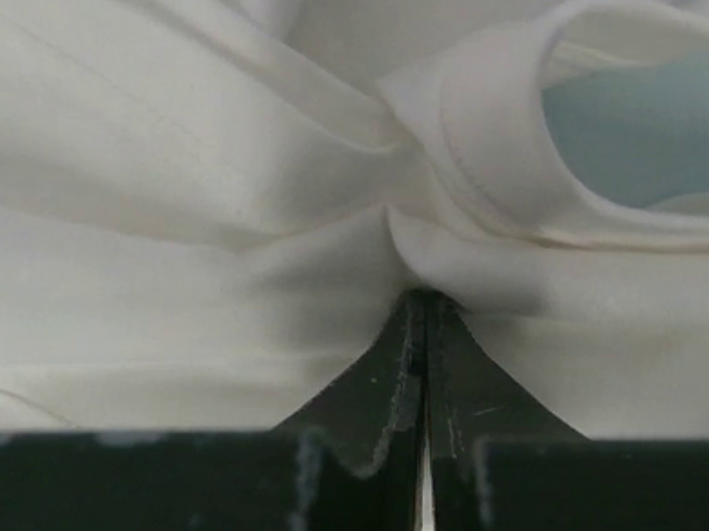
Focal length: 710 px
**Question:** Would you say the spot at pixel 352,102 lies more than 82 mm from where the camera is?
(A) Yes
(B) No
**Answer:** (A)

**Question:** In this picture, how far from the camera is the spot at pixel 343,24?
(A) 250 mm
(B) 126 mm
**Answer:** (B)

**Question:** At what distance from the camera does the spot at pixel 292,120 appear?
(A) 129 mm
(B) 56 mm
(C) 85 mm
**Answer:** (A)

